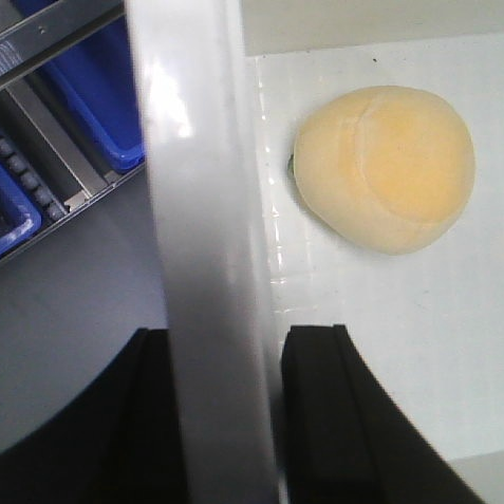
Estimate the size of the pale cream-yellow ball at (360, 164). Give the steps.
Physical span ~ 9.5 cm
Opposite edges: (291, 153), (473, 183)
Span in pixels = sqrt((473 - 291)**2 + (183 - 153)**2) = 184 px
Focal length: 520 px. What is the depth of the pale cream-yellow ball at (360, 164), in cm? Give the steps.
Distance from the camera = focal length * physical span / span in pixels = 520 * 9.5 / 184 = 26.8 cm
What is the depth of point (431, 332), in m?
0.310
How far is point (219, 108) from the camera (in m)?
0.072
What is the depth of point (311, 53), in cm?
28.9
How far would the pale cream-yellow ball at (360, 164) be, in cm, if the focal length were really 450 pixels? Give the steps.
Distance from the camera = focal length * physical span / span in pixels = 450 * 9.5 / 184 = 23.2 cm
